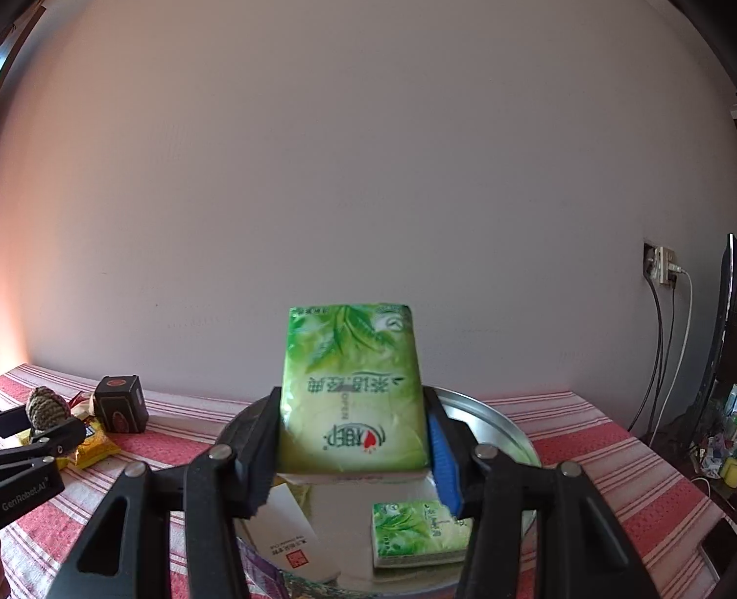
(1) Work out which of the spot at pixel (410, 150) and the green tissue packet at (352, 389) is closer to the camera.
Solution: The green tissue packet at (352, 389)
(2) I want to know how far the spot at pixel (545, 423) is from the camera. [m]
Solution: 0.343 m
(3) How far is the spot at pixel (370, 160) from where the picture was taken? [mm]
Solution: 360 mm
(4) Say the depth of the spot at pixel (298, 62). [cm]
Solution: 32.5 cm
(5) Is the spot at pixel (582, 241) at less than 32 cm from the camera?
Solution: No
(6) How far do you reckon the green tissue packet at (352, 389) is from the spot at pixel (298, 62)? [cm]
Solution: 44.7 cm
